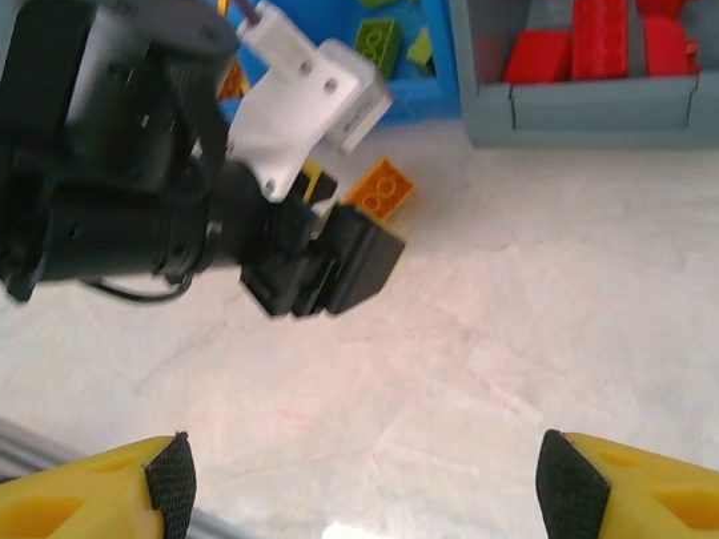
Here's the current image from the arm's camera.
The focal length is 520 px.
what is distance of pixel (445, 225) to the camera
A: 37.5 centimeters
B: 62.3 centimeters
C: 103.7 centimeters
Answer: A
Pixel (75, 511) or pixel (384, 124): which one is farther away from the camera?
A: pixel (75, 511)
B: pixel (384, 124)
Answer: B
Please tell me the depth of pixel (224, 519) as seen from the camera.
A: 89.1 centimeters
B: 41.1 centimeters
Answer: B
So how far away from us is pixel (124, 137) in this picture?
A: 26.9 centimeters
B: 16.6 centimeters
C: 43.6 centimeters
Answer: B
depth from camera for pixel (20, 334)
A: 256.1 centimeters
B: 60.6 centimeters
C: 124.6 centimeters
D: 29.5 centimeters
Answer: B
